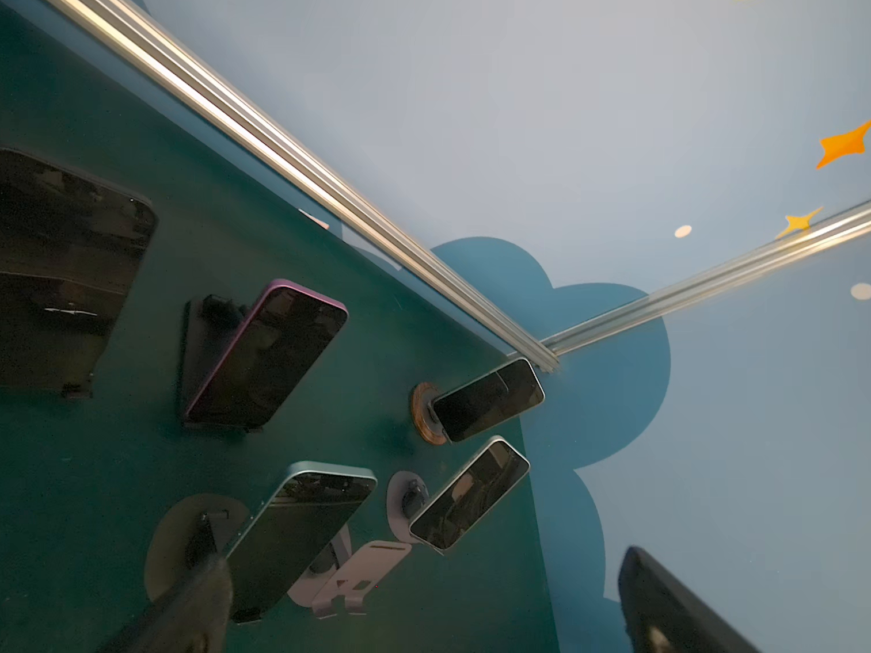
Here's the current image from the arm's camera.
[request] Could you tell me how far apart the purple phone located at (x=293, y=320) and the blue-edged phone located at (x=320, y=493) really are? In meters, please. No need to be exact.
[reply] 0.12
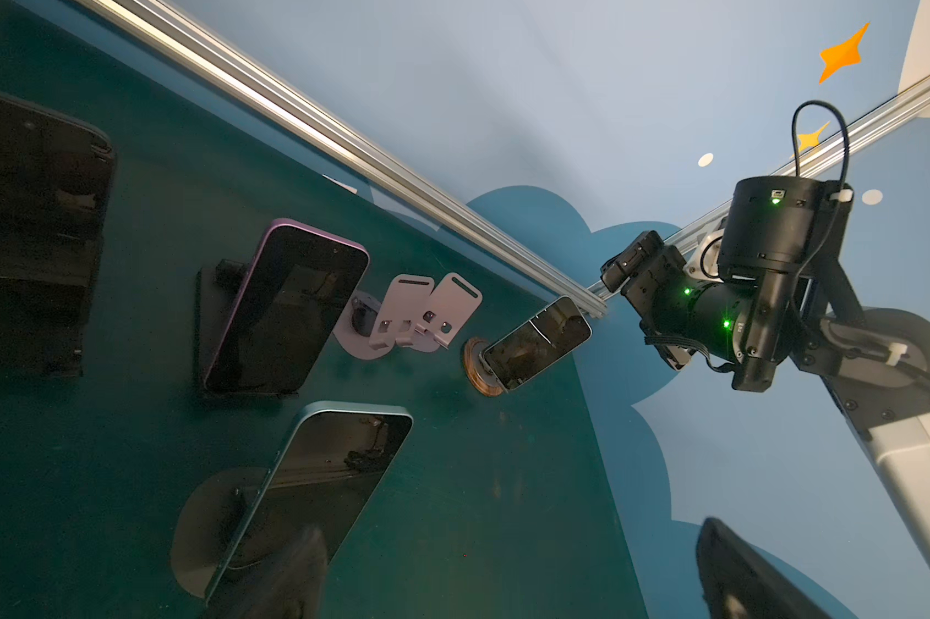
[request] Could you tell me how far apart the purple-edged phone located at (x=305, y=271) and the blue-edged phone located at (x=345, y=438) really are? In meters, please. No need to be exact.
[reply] 0.12
